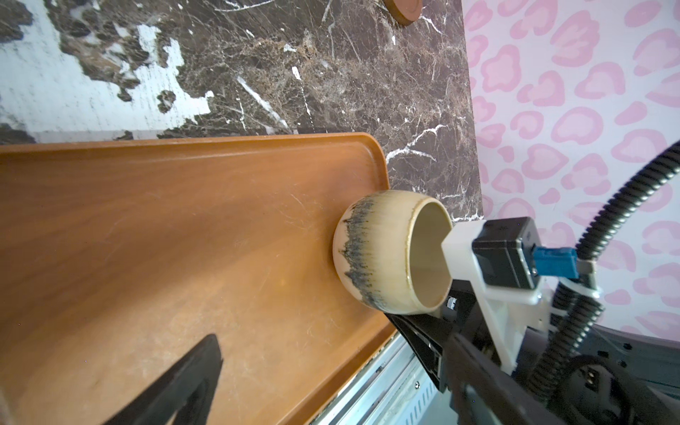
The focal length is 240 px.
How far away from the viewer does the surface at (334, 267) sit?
9.4 in
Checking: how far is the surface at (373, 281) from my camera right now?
7.2 in
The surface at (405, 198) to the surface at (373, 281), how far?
2.6 in
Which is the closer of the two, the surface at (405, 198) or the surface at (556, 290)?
the surface at (556, 290)
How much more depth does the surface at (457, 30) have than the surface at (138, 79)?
13.4 in
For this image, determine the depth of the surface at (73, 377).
4.7 in
